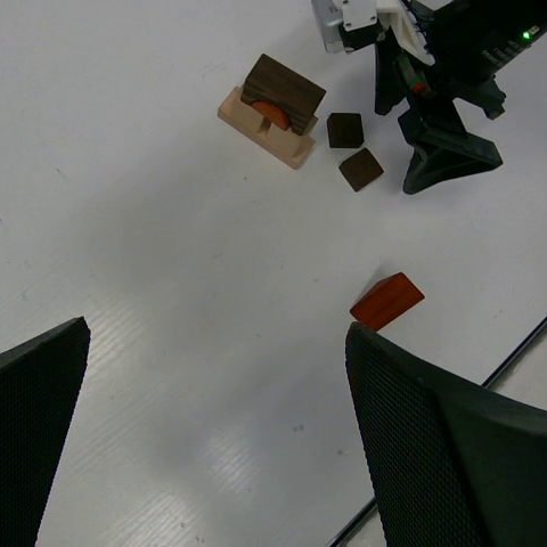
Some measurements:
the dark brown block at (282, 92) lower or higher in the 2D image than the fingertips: higher
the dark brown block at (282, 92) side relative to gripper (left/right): right
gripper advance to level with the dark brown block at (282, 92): 24.6 cm
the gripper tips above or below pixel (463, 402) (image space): above
